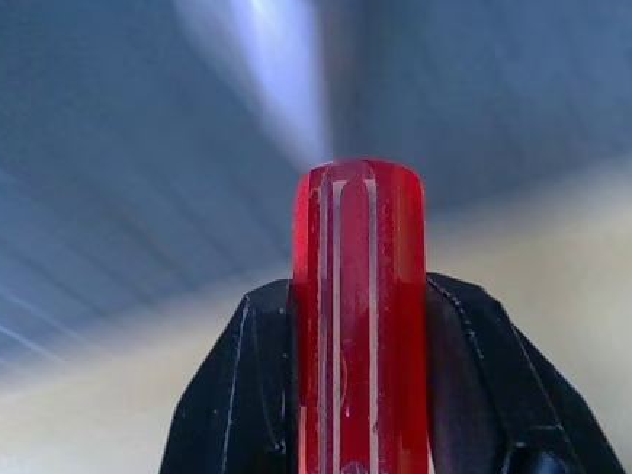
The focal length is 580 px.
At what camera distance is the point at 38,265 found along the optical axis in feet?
0.793

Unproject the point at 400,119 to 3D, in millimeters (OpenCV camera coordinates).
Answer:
(28, -39, 192)

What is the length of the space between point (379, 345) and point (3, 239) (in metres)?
0.190

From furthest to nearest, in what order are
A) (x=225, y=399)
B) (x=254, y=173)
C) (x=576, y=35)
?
1. (x=254, y=173)
2. (x=576, y=35)
3. (x=225, y=399)

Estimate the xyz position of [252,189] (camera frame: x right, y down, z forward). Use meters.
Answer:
(-0.024, -0.018, 0.214)

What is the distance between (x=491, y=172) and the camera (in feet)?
0.708

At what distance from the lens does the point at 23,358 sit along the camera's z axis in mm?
305

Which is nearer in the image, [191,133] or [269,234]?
[191,133]

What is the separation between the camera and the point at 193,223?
226 millimetres

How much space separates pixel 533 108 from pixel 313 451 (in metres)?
0.147

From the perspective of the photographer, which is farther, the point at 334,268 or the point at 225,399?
the point at 334,268

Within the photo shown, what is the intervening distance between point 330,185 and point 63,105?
0.114 meters

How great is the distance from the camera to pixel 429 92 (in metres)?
0.184

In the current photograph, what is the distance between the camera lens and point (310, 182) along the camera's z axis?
0.106m

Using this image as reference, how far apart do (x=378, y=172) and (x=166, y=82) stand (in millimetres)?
96

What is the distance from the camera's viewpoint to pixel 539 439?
2.54 inches

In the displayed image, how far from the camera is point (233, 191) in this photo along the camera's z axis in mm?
213

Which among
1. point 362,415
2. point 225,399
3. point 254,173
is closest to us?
point 225,399

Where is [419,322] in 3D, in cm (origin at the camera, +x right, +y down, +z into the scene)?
(1.7, 1.4, 9.7)

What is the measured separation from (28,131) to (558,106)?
0.175 meters

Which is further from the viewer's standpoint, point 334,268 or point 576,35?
point 576,35

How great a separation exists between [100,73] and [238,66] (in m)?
0.041

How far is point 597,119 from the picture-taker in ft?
0.655
